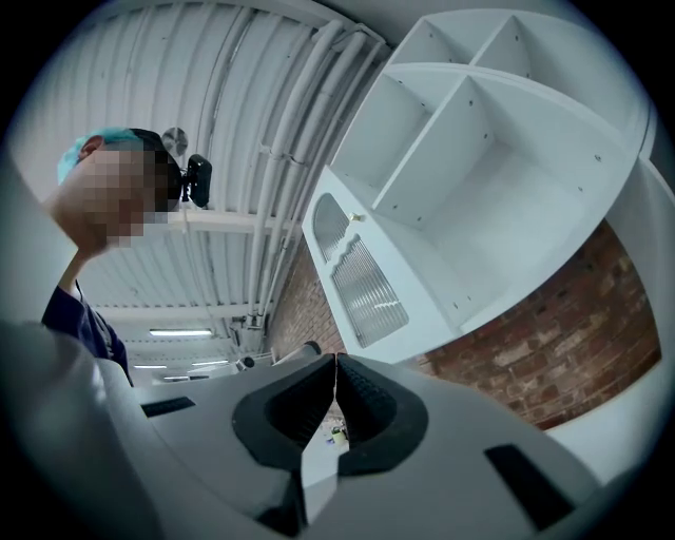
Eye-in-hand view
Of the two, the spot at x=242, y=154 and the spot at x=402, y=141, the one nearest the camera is the spot at x=402, y=141.
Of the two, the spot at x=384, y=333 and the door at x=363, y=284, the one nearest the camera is the spot at x=384, y=333.
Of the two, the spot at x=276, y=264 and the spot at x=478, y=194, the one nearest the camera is the spot at x=478, y=194.
